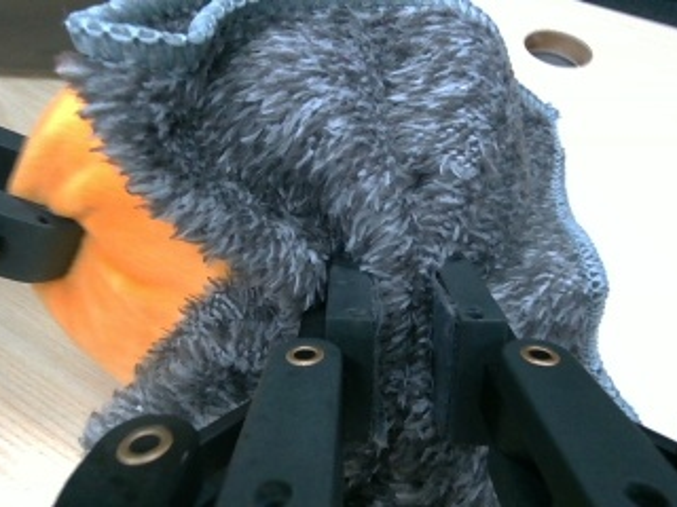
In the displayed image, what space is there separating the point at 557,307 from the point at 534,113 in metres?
0.082

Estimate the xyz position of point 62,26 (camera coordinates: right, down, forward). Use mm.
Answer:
(-192, -159, 326)

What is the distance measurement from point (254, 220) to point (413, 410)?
0.158 ft

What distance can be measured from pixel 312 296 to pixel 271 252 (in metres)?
0.012

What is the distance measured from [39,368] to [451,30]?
0.194 metres

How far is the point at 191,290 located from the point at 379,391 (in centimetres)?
4.5

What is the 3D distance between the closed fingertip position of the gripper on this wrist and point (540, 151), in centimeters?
8.1

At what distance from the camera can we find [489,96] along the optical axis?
117 millimetres

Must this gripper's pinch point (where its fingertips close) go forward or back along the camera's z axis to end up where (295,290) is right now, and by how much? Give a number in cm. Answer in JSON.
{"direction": "back", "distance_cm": 2.2}

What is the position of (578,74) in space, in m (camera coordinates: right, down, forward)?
(0.169, -0.126, 0.314)

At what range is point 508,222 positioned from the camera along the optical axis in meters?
0.121

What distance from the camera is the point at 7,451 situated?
0.553ft

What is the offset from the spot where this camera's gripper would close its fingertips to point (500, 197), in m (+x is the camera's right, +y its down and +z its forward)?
(0.029, -0.021, 0.006)

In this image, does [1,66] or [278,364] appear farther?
[1,66]

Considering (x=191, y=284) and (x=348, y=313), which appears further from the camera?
(x=191, y=284)

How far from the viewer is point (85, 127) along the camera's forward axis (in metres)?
0.095

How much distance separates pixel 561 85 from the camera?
306mm

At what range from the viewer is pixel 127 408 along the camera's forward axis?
97 mm

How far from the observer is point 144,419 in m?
0.061

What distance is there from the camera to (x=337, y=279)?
0.089 metres

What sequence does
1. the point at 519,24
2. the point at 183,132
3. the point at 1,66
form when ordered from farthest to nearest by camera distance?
the point at 519,24
the point at 1,66
the point at 183,132

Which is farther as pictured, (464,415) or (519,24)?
(519,24)

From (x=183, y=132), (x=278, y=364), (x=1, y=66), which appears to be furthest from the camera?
(x=1, y=66)

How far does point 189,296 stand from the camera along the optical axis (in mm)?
100

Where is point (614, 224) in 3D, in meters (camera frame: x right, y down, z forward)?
(0.146, -0.015, 0.235)

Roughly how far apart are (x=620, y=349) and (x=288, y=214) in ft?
0.571

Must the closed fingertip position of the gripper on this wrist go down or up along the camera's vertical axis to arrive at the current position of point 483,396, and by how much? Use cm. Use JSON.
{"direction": "down", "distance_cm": 1.8}
